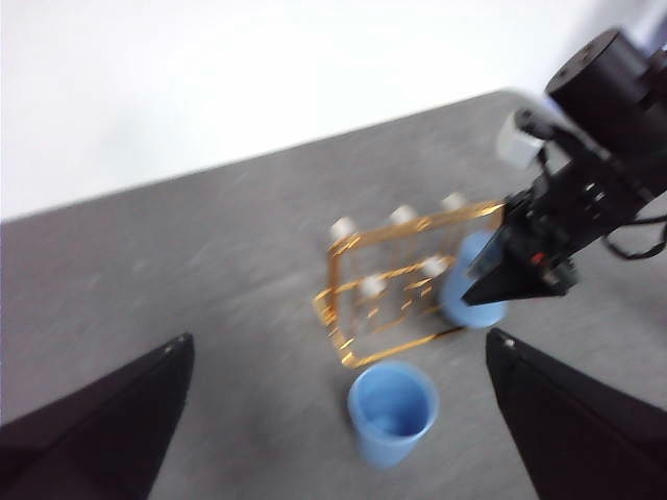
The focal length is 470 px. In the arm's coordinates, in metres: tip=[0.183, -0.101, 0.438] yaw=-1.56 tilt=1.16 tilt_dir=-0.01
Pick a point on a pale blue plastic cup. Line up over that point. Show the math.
Pale blue plastic cup: at (392, 398)
Where the gripper would land: below the picture
Gap right in the picture ≈ 0.072 m
Gap up in the picture ≈ 0.191 m
Picture right, in the arm's axes = (cos(yaw), sin(yaw)) = (cos(-1.56), sin(-1.56)) = (0.011, -1.000)
Picture up, in the arm's axes = (-sin(yaw), cos(yaw)) = (1.000, 0.011)
Move = gap right × picture right + gap up × picture up = 0.072 × (0.011, -1.000) + 0.191 × (1.000, 0.011) = (0.192, -0.070) m
Target = tip + move = (0.183, -0.101) + (0.192, -0.070) = (0.375, -0.171) m
Distance to move = √(0.192² + (-0.070)²) = 0.204 m
Lined up before moving (within 0.02 m)? 0.204 ≥ 0.02, so no
